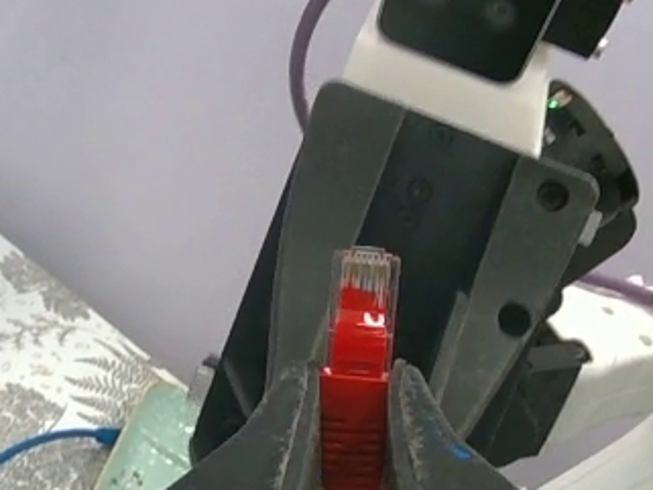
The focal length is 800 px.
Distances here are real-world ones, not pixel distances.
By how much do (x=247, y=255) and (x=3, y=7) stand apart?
0.310 meters

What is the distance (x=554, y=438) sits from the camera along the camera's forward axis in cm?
34.8

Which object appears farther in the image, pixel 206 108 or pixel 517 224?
pixel 206 108

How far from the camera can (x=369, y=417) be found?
13.1 cm

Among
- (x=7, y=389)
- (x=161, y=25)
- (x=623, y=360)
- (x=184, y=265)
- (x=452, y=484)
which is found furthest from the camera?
(x=184, y=265)

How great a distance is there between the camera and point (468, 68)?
20.0cm

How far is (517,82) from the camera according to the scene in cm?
20.4

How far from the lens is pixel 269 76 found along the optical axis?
71.7 centimetres

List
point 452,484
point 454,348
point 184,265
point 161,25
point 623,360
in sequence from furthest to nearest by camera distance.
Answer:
point 184,265, point 161,25, point 623,360, point 454,348, point 452,484

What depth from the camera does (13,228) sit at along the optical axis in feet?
2.539

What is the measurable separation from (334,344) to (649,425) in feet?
1.325

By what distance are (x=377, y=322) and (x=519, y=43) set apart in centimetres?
9.6

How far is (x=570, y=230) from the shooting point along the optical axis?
19.0 centimetres

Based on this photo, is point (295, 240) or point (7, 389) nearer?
point (295, 240)

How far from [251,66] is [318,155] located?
0.546m

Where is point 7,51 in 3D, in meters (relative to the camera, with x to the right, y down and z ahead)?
(-0.289, -0.174, 0.741)

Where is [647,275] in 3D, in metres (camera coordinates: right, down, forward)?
(0.288, 0.027, 0.702)

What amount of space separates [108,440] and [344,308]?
0.515 meters

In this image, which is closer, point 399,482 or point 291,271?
point 399,482

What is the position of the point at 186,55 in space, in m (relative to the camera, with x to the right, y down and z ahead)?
(-0.124, -0.167, 0.722)

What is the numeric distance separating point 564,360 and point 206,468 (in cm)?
26.0

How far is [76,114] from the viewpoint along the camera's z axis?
745 millimetres

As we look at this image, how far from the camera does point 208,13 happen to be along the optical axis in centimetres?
71.1
